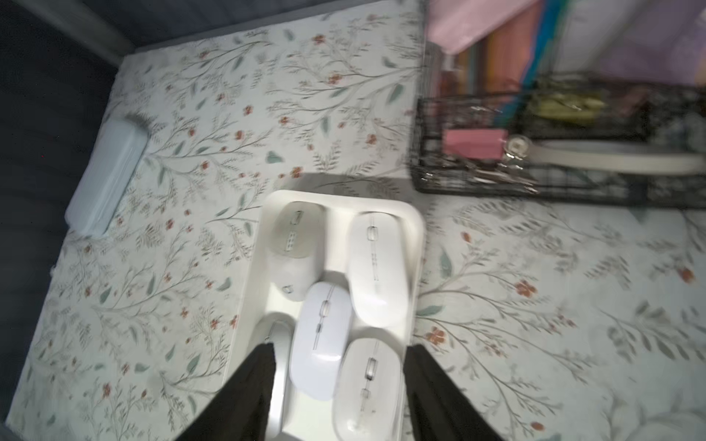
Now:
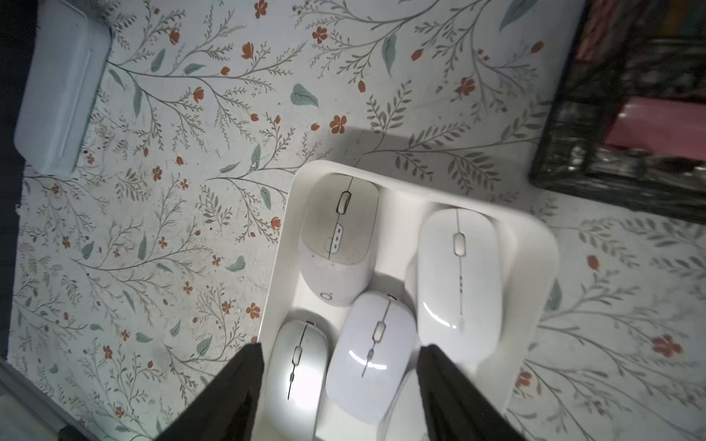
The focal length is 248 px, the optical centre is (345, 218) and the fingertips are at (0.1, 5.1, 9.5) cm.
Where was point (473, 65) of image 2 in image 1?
[374, 127]
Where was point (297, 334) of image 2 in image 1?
[266, 330]
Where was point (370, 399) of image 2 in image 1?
[322, 372]
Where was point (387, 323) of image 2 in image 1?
[331, 301]
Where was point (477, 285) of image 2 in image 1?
[386, 259]
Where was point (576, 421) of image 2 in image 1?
[482, 365]
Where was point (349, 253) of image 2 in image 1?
[300, 249]
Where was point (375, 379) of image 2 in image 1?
[324, 350]
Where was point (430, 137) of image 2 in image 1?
[353, 171]
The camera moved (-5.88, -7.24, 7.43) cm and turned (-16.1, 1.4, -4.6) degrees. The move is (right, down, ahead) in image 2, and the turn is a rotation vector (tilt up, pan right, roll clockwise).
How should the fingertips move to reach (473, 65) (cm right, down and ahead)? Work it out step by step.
Same point in image 1: (374, 127)
Lens distortion: small
Corrected for the turn = (374, 127) rotated by (16.1, -1.4, 4.6) degrees = (383, 40)
Shift in x = 383 - 473 = -90 px
Pixels from centre = 383 - 345 = 38 px
Depth = (focal length * move right - pixels from centre * move ahead) / shift = (248 * (-5.88) - 38 * 7.43) / (-90) = (-1458.24 - 282.34) / (-90) = -1740.58 / (-90) = 19.3 cm
Right of the camera: about 10.0 cm
Down from the camera: about -11.1 cm
Offset = (right, down, depth) - fingertips = (10.0, -11.1, 19.3) - (0.1, 5.1, 9.5) = (9.9, -16.2, 9.8) cm
Would closing now pinch that exact spot? no
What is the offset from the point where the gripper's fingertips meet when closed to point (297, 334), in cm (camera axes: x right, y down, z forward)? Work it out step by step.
Same point in image 1: (266, 330)
Lens distortion: small
Corrected for the turn = (266, 330) rotated by (16.1, -1.4, 4.6) degrees = (260, 248)
Shift in y = 248 - 334 = -86 px
Pixels from centre = 248 - 218 = 30 px
Depth = (focal length * move down - pixels from centre * move ahead) / shift = (248 * (-7.24) - 30 * 7.43) / (-86) = (-1795.52 - 222.9) / (-86) = -2018.42 / (-86) = 23.5 cm
Right of the camera: about -4.6 cm
Down from the camera: about 10.3 cm
Offset = (right, down, depth) - fingertips = (-4.6, 10.3, 23.5) - (0.1, 5.1, 9.5) = (-4.7, 5.2, 14.0) cm
Would closing now pinch that exact spot? no
